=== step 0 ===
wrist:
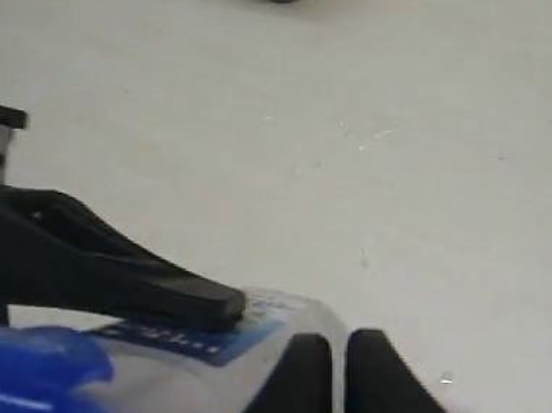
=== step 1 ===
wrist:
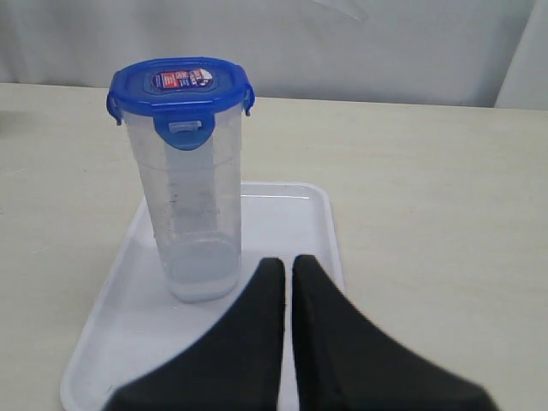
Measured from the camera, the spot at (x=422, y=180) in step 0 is 411 mm away.
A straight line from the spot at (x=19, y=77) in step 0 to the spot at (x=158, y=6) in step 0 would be 140 mm long.
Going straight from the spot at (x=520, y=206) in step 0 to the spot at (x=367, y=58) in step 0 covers 147 mm.
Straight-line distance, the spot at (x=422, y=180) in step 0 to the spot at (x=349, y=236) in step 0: 53 mm.
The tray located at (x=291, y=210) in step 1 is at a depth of 456 mm.
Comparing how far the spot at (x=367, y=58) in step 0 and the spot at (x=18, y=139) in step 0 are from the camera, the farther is the spot at (x=18, y=139) in step 0.
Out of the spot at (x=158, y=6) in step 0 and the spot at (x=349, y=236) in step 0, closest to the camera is the spot at (x=349, y=236) in step 0.
